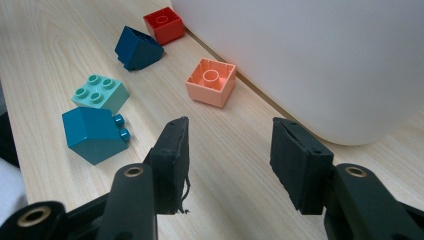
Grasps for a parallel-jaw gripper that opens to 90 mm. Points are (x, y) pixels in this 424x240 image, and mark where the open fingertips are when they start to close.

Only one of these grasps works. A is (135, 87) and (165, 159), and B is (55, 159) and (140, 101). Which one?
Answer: B

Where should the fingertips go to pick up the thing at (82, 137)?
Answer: [[89, 105], [101, 187]]

